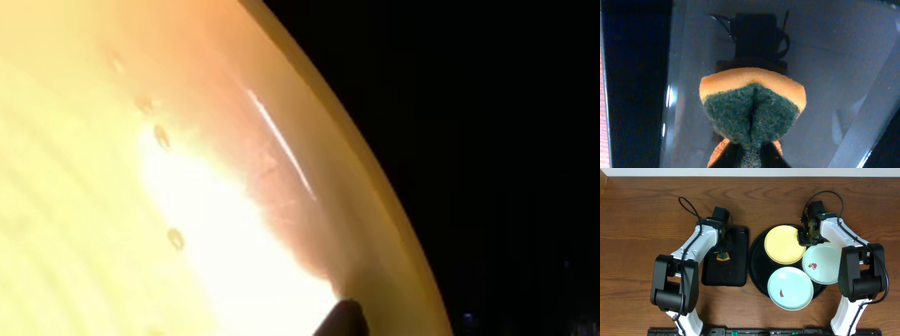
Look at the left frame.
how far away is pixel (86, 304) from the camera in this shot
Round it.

11 cm.

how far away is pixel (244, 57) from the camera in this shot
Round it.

9 cm.

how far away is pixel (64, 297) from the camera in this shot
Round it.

11 cm.

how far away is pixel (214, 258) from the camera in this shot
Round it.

10 cm.

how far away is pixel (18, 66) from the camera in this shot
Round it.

10 cm.

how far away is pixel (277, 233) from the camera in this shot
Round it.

10 cm.

